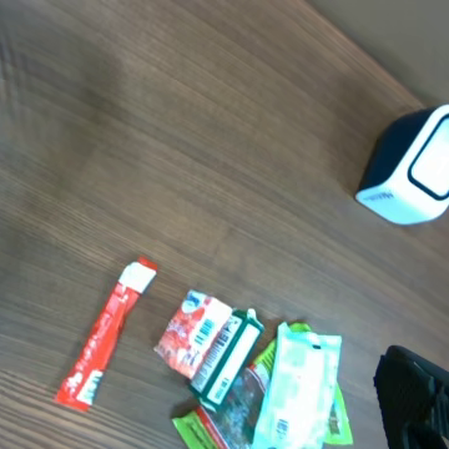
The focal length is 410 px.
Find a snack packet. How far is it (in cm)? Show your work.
Pixel: (203, 313)
Opposite edges: (171, 366), (213, 296)
Apparent size = sqrt((213 - 171)^2 + (366 - 296)^2) = 82 px
Actual size: about 7.3 cm
Depth = focal length * actual size / apparent size = 410 * 7.3 / 82 = 36.5 cm
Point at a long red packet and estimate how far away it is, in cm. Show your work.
Pixel: (79, 387)
Opposite edges: (70, 405), (144, 258)
Apparent size = sqrt((144 - 70)^2 + (405 - 258)^2) = 165 px
Actual size: about 15.2 cm
Depth = focal length * actual size / apparent size = 410 * 15.2 / 165 = 37.8 cm
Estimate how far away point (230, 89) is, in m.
0.439
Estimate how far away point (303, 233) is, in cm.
47.0
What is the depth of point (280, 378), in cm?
41.7
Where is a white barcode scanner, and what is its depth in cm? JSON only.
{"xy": [430, 147], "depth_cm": 43.5}
